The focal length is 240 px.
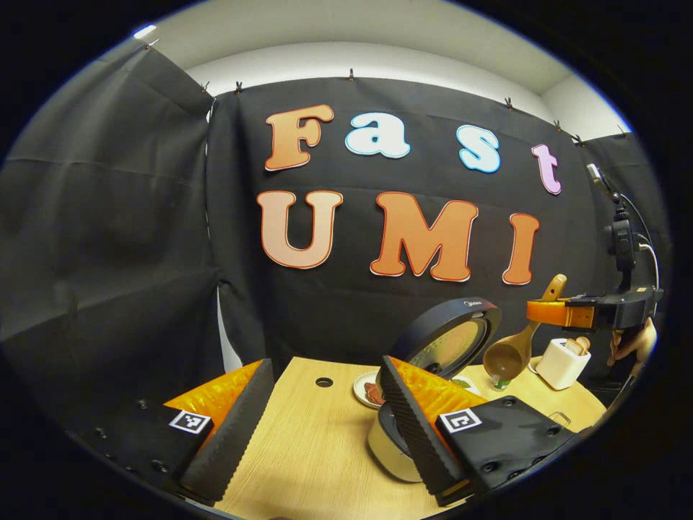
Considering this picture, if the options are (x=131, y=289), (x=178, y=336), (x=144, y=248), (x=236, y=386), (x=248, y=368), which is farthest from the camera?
(x=178, y=336)

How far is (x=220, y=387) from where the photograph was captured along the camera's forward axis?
94mm

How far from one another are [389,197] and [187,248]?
0.772 metres

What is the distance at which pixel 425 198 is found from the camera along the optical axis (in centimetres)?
75.1

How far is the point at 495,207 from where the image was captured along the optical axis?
72.7cm

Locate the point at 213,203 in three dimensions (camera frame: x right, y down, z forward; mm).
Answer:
(-558, -280, 836)

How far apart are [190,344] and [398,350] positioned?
0.798 metres

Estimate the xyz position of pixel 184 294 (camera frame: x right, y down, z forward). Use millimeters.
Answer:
(-587, 141, 683)

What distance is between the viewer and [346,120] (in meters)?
0.748

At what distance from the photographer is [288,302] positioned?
0.879 metres

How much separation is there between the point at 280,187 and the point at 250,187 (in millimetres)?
143

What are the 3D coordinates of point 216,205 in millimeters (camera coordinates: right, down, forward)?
(-540, -268, 839)

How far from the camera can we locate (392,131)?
73.7 centimetres

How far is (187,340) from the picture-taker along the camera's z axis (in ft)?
2.192

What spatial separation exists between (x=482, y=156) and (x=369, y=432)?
106.2cm

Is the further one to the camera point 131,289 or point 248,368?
point 131,289

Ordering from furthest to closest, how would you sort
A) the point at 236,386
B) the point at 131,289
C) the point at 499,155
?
the point at 499,155, the point at 131,289, the point at 236,386

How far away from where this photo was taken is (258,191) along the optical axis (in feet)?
2.715

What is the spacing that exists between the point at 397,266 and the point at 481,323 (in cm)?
45.1

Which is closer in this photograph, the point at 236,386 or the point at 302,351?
the point at 236,386

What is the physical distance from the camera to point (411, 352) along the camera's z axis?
11.88 inches

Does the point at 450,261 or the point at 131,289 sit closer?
the point at 131,289

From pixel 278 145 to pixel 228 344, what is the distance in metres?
1.048
